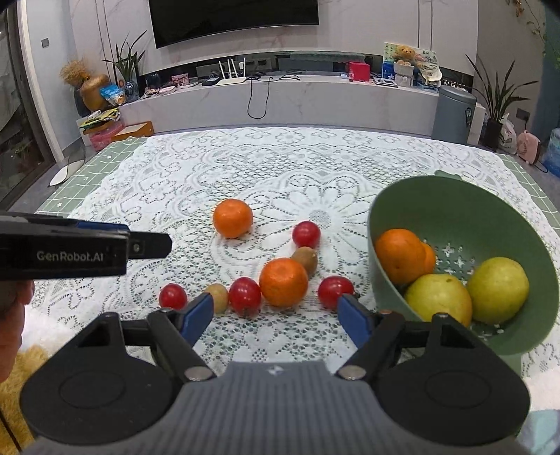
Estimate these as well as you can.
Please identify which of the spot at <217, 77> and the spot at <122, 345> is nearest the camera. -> spot at <122, 345>
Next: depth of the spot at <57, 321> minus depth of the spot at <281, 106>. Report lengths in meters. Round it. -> -1.4
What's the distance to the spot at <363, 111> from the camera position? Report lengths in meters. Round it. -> 1.5
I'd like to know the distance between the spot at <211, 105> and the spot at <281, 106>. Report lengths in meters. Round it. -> 0.5
